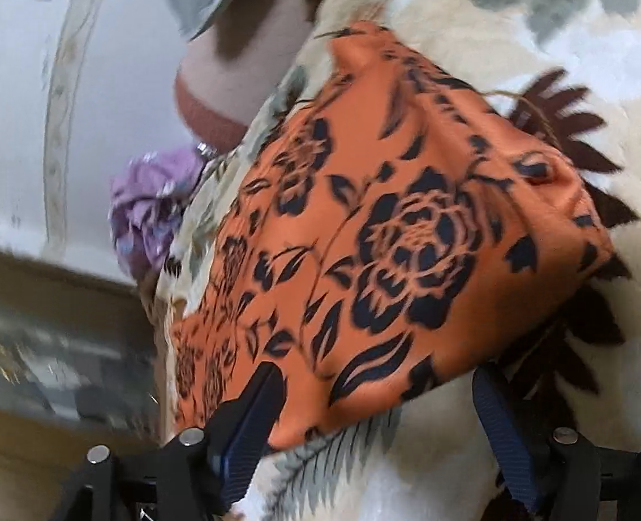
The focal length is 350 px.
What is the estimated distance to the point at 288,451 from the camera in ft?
0.697

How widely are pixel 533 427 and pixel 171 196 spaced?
685mm

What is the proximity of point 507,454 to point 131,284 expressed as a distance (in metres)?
1.396

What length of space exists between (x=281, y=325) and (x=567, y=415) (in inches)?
5.97

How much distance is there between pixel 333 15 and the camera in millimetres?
355

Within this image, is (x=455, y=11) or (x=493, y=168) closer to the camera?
(x=493, y=168)

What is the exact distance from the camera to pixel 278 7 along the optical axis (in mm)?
398

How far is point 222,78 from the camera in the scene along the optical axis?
1.628 feet

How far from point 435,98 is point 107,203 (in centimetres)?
118.2

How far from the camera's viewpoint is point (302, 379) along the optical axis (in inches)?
6.42

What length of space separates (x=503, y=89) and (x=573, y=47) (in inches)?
1.65

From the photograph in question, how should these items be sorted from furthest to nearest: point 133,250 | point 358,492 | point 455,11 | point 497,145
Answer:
point 133,250 → point 455,11 → point 358,492 → point 497,145

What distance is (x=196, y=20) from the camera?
38.1 cm

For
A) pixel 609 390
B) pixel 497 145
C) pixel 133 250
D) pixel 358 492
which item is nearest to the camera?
pixel 609 390

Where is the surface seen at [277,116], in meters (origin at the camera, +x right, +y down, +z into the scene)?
(-0.060, -0.184, 0.421)

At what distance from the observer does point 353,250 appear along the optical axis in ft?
0.542

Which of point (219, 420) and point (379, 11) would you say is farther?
point (379, 11)

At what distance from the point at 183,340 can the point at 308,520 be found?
1.135 feet

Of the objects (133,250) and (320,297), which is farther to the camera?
(133,250)

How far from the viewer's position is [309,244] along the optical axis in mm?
199

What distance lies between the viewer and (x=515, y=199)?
0.289 feet

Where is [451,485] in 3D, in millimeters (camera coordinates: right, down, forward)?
(47, 87, 106)

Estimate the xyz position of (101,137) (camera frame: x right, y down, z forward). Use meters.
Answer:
(-0.646, -0.351, 0.820)
